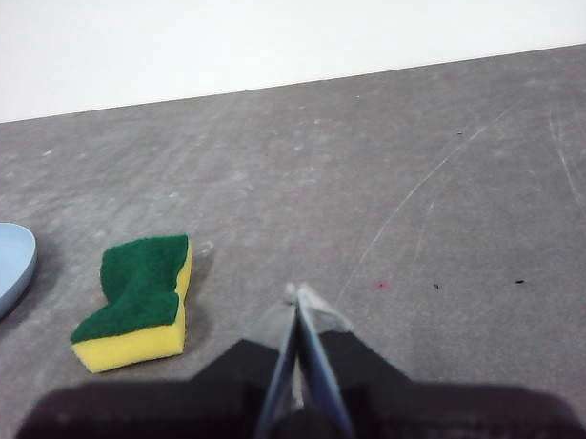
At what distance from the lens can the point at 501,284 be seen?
0.288 metres

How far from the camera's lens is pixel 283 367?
3.86 inches

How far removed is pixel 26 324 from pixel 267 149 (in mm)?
317

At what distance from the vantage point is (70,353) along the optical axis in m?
0.305

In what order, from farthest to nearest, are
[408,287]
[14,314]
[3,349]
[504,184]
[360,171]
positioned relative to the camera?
[360,171], [504,184], [14,314], [3,349], [408,287]

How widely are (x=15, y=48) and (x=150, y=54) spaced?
25.8 cm

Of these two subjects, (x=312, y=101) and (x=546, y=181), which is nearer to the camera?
(x=546, y=181)

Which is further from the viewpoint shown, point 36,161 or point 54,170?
point 36,161

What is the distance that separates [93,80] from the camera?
818 millimetres

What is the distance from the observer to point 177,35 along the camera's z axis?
75.0 cm

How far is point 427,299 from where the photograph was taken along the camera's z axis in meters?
0.288

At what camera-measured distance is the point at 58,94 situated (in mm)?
845

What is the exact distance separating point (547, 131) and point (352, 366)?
46.4cm

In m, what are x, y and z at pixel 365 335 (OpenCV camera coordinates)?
(0.046, 0.074, 0.273)

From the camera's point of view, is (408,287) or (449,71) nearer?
(408,287)

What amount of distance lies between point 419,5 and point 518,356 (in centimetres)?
60.3

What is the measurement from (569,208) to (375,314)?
7.42 inches

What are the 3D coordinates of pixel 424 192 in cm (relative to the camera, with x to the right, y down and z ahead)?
(12.2, -2.5, 39.6)

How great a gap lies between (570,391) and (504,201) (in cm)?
18.1

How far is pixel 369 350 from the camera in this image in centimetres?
9.3

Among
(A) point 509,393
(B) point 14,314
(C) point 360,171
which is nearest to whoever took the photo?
(A) point 509,393

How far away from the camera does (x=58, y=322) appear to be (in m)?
0.336

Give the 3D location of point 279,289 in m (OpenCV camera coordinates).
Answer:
(-0.010, 0.053, 0.323)
